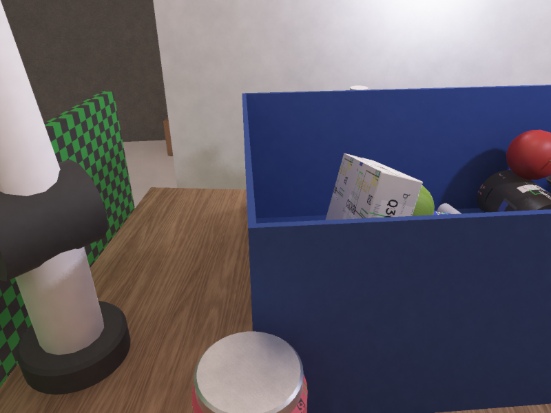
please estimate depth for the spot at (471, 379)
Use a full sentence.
Measured from the camera, the spot at (471, 379) is 40.3cm away.
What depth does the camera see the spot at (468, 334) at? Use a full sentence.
The spot at (468, 334) lies at roughly 37.4cm from the camera.
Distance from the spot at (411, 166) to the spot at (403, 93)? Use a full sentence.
The real-world distance between the spot at (403, 93) and the spot at (411, 166) is approximately 12.6cm.
